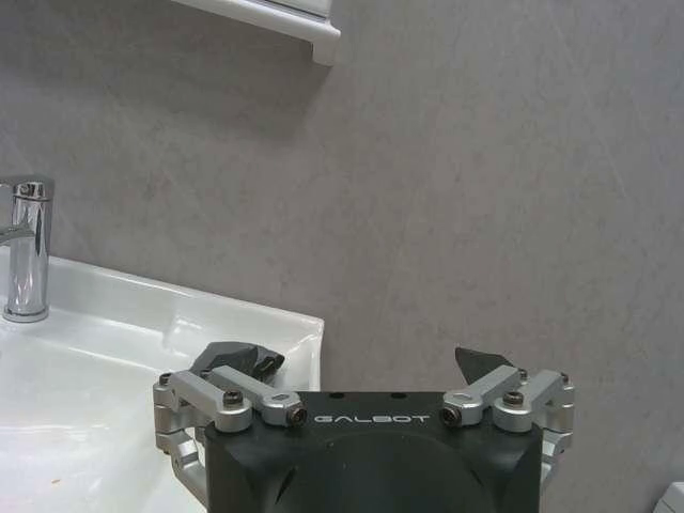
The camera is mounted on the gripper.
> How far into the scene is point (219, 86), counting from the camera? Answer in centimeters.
It's about 57.6cm away.
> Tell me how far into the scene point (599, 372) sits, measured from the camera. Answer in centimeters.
Somewhere near 69.5cm.
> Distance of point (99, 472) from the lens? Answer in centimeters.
Maybe 45.6cm.
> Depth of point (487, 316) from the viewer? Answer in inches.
26.4in from the camera.
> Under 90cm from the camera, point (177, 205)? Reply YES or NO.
YES
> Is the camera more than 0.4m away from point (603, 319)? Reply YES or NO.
YES
